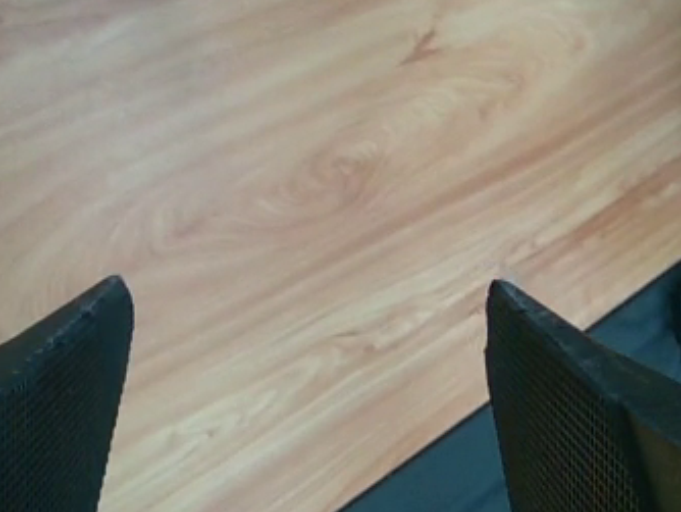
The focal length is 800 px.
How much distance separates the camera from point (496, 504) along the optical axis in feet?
1.55

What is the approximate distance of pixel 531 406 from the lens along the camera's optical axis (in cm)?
12.0

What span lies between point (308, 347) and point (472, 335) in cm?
10.6

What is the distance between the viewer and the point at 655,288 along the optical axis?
52.2 cm

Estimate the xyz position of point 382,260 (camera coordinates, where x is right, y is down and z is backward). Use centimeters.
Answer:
(2.0, 0.2, -38.0)

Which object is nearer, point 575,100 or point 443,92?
point 443,92

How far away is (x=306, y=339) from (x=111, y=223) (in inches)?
4.39

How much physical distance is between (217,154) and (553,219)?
215 millimetres

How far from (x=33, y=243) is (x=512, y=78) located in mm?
246

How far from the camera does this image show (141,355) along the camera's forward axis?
318 mm

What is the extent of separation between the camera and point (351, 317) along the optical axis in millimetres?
378

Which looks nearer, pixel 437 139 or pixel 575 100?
pixel 437 139

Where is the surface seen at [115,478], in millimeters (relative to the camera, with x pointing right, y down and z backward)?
(-91, 90, -325)

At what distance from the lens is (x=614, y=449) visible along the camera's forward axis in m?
0.09

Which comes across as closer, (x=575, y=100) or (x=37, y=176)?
(x=37, y=176)

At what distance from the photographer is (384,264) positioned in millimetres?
382

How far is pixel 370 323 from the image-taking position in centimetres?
38.6

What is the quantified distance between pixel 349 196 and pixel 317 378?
0.09m

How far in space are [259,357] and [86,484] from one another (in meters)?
0.23

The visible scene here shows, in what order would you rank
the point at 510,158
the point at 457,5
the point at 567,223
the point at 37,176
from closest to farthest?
the point at 37,176, the point at 457,5, the point at 510,158, the point at 567,223

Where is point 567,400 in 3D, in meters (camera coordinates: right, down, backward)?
(0.029, 0.018, -0.104)

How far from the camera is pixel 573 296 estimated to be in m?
0.48

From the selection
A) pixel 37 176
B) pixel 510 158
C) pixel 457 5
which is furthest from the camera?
pixel 510 158
